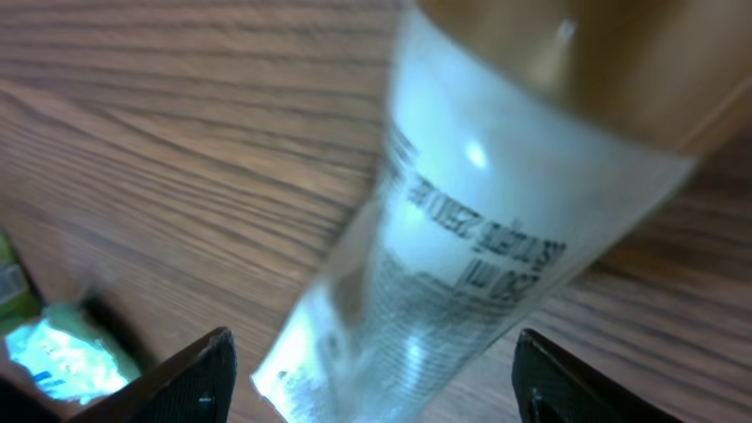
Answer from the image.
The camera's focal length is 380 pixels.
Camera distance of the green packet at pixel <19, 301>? 25.8cm
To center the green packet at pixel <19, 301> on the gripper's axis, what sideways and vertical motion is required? left: 24.2cm / down: 9.3cm
